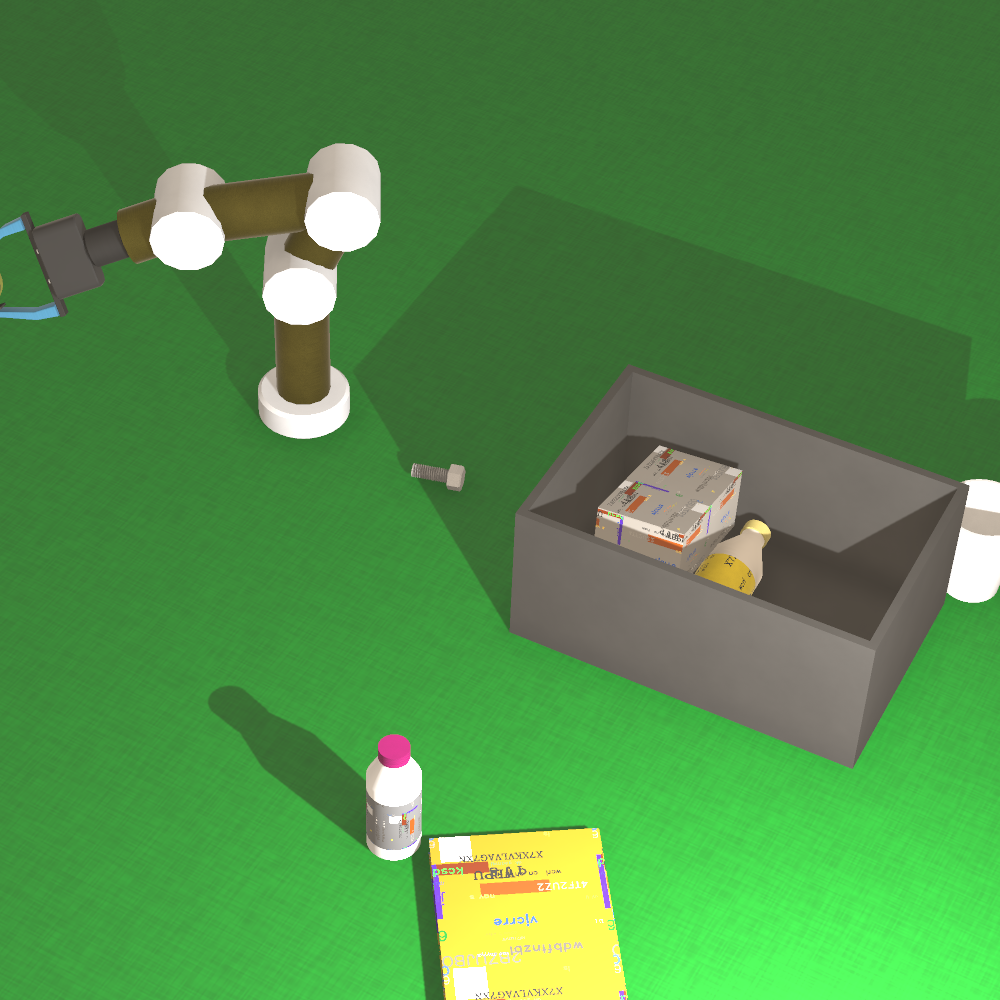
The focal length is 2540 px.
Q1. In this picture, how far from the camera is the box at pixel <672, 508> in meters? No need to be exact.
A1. 2.6 meters

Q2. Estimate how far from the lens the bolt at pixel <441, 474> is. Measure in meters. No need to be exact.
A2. 2.8 meters

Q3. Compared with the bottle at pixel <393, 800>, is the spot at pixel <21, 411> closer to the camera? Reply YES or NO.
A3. NO

